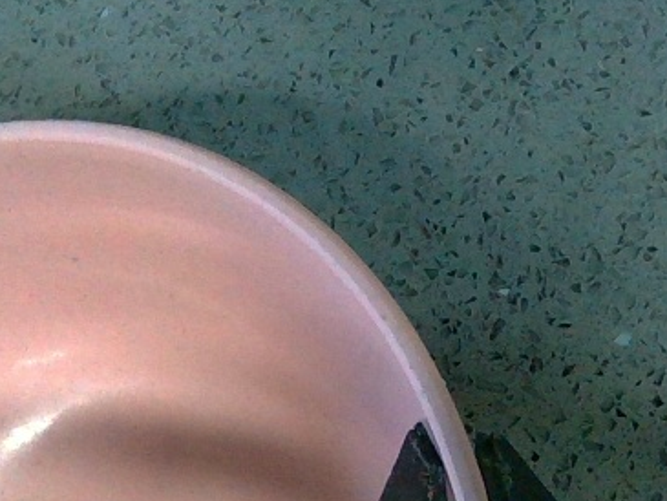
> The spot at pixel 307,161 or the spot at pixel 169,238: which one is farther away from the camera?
spot at pixel 307,161
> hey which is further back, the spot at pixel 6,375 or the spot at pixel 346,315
spot at pixel 6,375
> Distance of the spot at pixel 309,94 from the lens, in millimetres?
161
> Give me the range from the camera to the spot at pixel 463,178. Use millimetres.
148
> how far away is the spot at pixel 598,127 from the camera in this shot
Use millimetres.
144
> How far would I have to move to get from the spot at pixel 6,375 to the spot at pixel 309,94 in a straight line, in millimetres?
84
